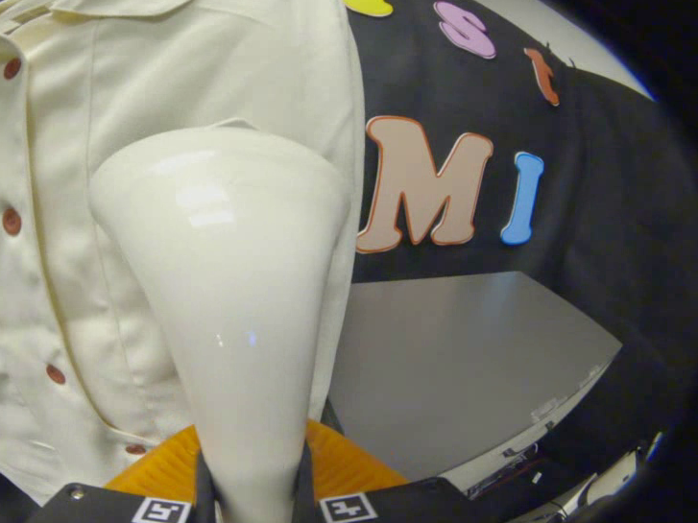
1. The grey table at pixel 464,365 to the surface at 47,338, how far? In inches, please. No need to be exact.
I'd say 14 in.
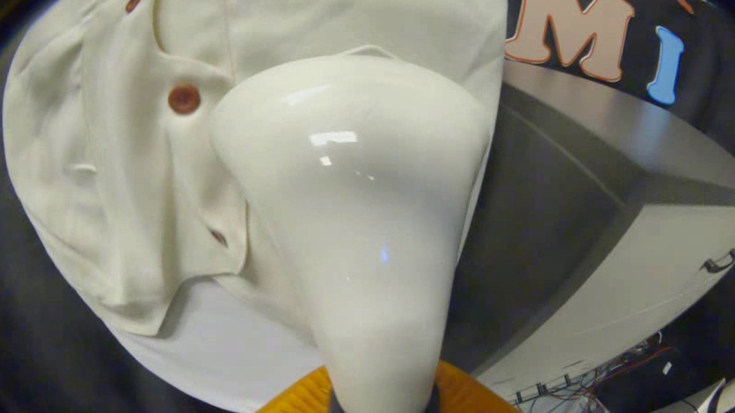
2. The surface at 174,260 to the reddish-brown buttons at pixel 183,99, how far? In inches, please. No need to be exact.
I'd say 4 in.
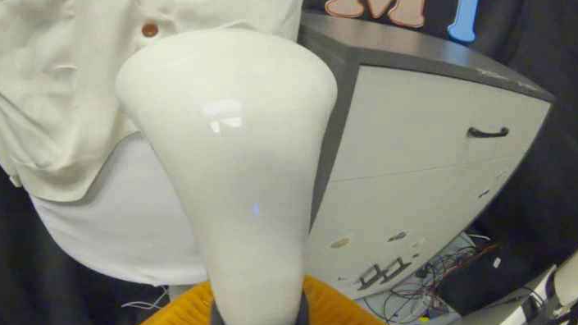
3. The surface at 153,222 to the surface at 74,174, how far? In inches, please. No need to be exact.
I'd say 5 in.
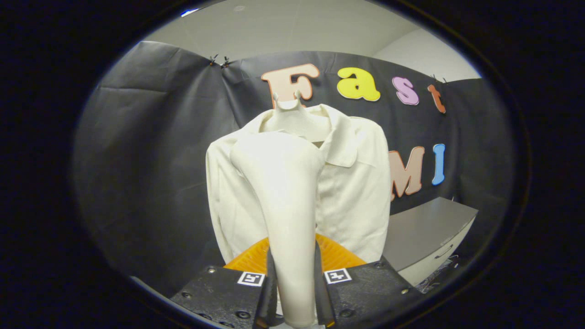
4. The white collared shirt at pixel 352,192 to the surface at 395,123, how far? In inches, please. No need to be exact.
I'd say 24 in.
